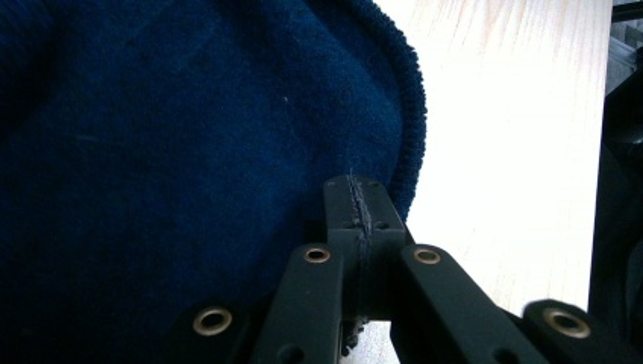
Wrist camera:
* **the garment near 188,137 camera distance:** 0.095 metres.
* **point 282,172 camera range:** 0.099 metres.
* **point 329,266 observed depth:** 0.069 metres.
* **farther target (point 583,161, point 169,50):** Point 583,161.
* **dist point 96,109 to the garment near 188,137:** 0.026 metres.
